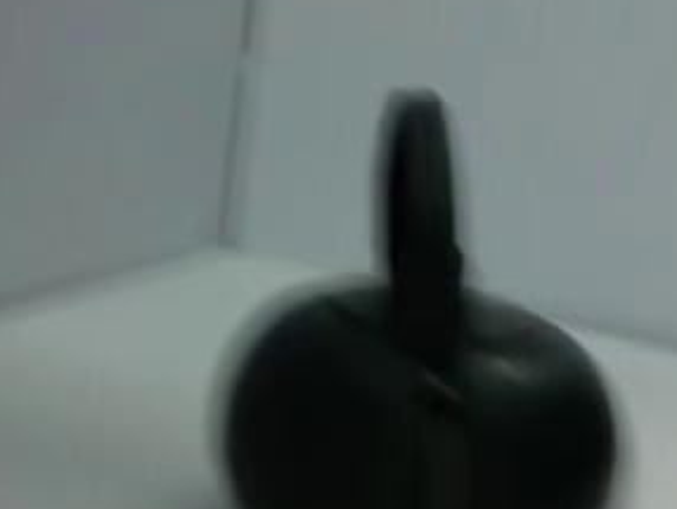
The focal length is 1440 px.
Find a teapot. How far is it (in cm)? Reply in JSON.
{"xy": [417, 443], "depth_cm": 41.4}
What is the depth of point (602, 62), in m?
0.816
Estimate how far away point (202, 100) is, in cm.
86.3
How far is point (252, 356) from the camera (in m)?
0.463
